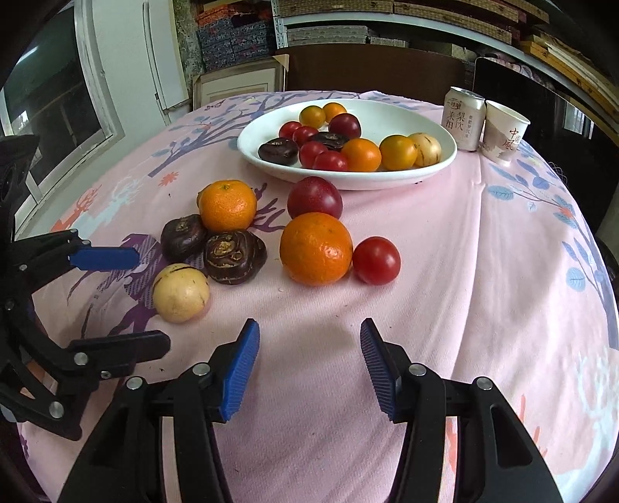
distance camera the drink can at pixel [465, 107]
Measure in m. 0.216 metres.
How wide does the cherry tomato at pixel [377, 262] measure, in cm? I'd estimate 2.9 centimetres.
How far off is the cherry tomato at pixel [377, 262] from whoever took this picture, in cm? Roughly 13.4 centimetres.
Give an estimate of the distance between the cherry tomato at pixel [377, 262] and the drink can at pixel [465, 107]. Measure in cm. About 27.8 centimetres apart.
